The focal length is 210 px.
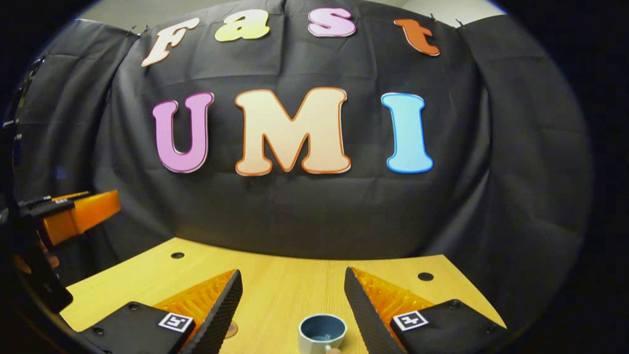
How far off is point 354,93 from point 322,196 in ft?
1.33

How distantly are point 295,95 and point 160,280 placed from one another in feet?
2.54

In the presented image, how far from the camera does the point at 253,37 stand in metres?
0.56

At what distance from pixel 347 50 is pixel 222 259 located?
0.96 metres

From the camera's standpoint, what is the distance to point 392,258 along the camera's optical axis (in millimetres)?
649

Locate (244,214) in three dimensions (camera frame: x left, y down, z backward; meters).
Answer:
(0.234, 0.144, -0.633)

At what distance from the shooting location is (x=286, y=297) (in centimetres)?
41.1

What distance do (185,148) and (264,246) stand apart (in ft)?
1.56

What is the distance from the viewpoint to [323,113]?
616 mm

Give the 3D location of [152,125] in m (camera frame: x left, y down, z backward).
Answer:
(0.606, -0.231, -0.556)

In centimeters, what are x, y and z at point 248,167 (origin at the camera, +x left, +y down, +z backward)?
(20.6, -3.3, -60.8)

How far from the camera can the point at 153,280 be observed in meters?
0.36

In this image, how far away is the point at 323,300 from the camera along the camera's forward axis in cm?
40.9

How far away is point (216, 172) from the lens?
611mm

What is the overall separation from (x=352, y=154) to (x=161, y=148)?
2.229ft

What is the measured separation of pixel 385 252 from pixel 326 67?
0.77 metres

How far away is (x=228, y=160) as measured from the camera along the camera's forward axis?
0.60 meters

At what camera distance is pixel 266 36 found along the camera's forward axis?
56.6 centimetres
